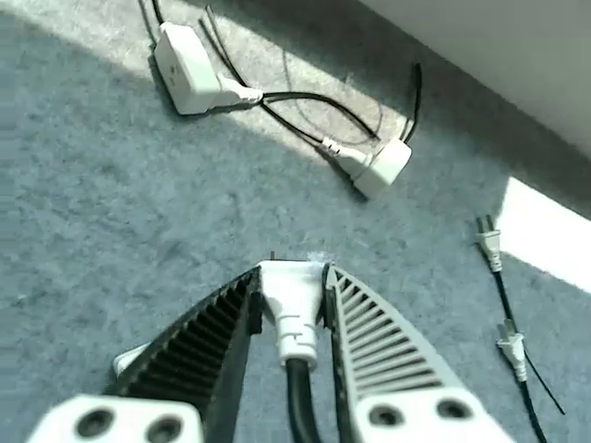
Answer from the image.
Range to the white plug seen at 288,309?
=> Roughly 4.7 inches.
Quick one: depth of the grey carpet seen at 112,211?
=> Roughly 8.9 inches.
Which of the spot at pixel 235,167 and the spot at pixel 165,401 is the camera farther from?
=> The spot at pixel 235,167.
